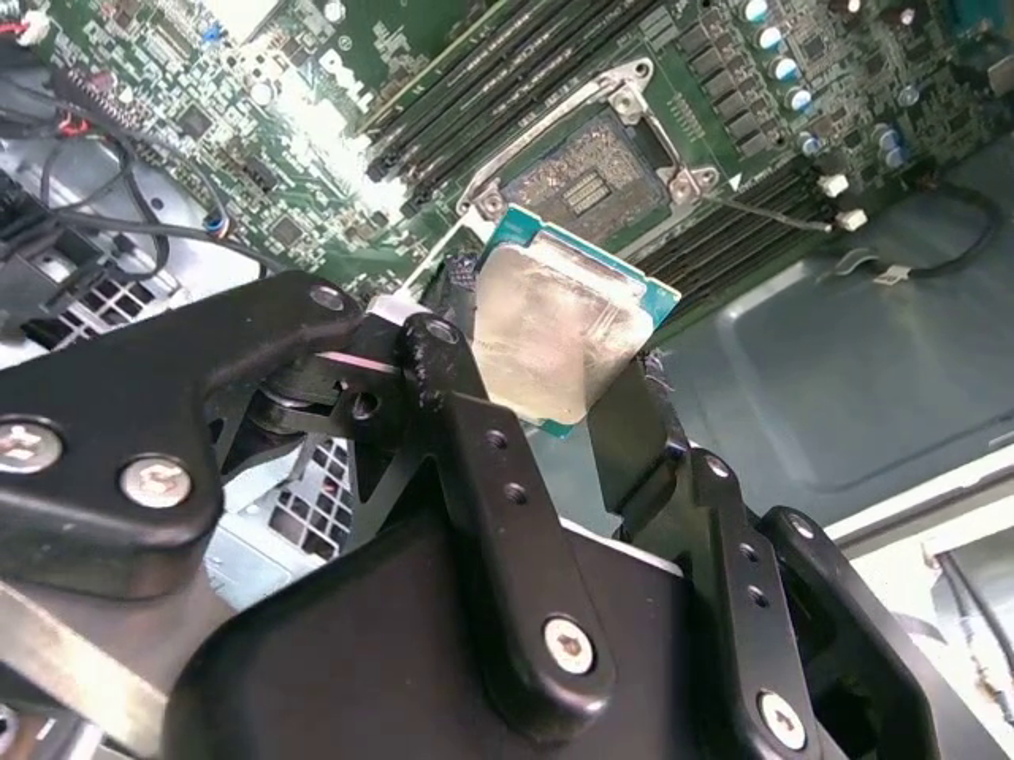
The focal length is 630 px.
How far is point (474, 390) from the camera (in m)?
0.100
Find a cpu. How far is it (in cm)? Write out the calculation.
Location: (556, 336)
Opposite edges: (475, 286), (622, 367)
Apparent span = sqrt((622 - 475)^2 + (367 - 286)^2) = 168 px
Real span: about 4.0 cm
Depth = focal length * real span / apparent span = 630 * 4.0 / 168 = 15.0 cm
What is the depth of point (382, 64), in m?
0.255
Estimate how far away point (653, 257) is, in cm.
30.0
